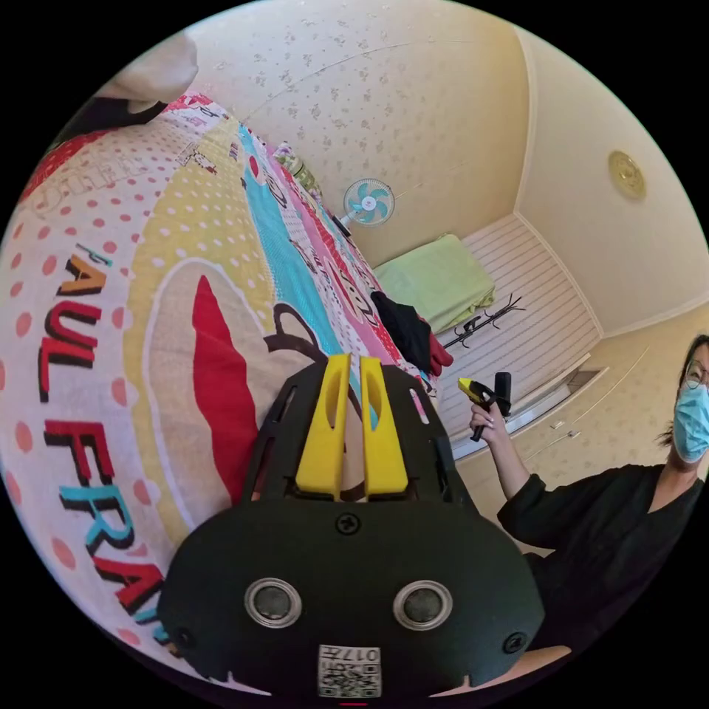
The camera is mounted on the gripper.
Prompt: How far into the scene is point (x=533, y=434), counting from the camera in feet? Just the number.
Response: 4.8

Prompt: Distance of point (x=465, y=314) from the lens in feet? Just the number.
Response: 8.7

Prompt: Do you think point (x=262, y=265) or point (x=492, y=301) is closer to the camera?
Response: point (x=262, y=265)

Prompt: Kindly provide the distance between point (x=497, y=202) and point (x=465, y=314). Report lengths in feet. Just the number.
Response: 6.7

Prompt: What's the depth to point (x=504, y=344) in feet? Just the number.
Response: 8.7

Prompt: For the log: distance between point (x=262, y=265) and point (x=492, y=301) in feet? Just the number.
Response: 10.9

